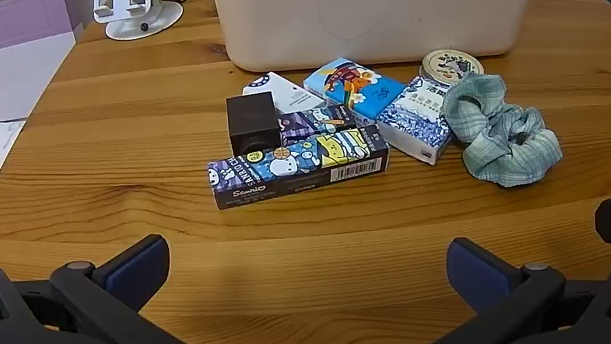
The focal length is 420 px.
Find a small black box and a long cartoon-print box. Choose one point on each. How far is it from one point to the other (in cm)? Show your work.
Small black box: pixel (253, 123), depth ≈ 26.8 cm
Long cartoon-print box: pixel (301, 168), depth ≈ 25.0 cm
Difference in the image plane ≈ 4.1 cm
Depth difference = 26.8 − 25.0 = 1.8 cm
Total distance = √(difference in the image plane² + depth difference²) = √(4.1² + 1.8²) = 4.5 cm
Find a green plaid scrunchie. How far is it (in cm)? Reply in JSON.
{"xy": [502, 128], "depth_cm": 27.6}
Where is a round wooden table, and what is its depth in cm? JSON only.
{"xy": [140, 211], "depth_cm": 25.8}
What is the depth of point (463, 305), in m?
0.20
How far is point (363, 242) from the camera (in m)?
0.24
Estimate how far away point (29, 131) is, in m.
0.32
